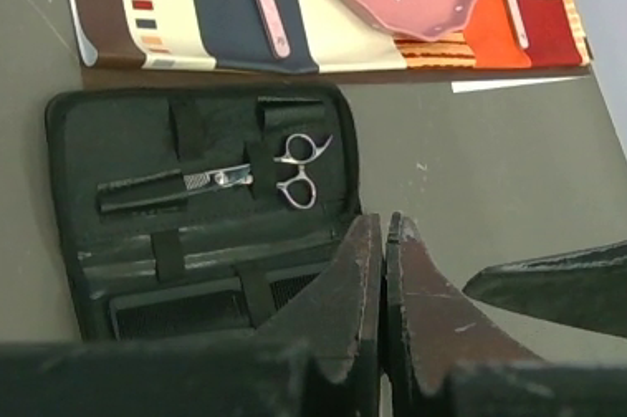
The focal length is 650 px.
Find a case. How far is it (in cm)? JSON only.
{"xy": [177, 263], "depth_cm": 40.9}
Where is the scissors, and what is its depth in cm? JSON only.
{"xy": [159, 191], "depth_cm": 40.9}
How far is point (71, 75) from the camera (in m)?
0.404
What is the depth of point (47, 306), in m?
0.364
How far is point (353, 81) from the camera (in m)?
0.545
